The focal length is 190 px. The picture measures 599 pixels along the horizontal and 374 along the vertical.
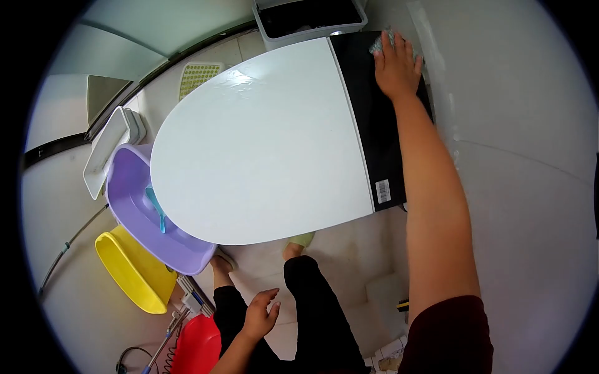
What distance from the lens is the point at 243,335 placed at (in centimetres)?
31.8

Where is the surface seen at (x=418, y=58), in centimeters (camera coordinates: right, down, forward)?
(21.2, -28.1, 27.9)

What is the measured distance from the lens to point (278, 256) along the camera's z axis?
91.4 cm

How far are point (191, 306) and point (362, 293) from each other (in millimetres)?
1073

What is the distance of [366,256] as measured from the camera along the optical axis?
1012 millimetres

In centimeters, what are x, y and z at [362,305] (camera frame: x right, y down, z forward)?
(31.0, 73.4, 111.3)

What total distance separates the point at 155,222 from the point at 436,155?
3.158 ft

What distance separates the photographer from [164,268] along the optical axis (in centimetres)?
75.2

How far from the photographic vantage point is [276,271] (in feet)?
3.16

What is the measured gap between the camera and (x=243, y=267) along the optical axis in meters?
0.96

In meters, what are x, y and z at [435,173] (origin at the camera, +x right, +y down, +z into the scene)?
(0.158, -0.029, 0.218)

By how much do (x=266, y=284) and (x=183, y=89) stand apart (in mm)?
1081

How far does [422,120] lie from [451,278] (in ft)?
0.73

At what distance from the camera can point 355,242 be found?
0.99 meters

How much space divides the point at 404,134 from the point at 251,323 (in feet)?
1.54

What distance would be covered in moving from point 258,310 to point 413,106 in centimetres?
49.4

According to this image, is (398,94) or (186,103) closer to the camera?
(398,94)

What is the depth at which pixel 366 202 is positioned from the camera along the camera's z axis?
15.87 inches

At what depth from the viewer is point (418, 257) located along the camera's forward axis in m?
0.18
